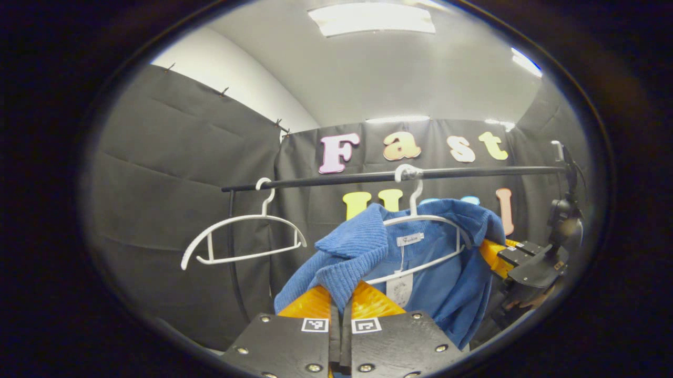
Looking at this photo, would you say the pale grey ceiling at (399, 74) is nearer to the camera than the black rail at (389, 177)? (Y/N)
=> N
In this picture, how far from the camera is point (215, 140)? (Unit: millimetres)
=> Around 747 mm
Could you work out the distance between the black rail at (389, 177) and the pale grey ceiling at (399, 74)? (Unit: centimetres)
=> Around 211 cm
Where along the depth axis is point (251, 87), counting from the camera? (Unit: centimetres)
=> Around 115 cm
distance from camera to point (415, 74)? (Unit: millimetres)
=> Around 1395 mm
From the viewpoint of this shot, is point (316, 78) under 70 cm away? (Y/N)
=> N
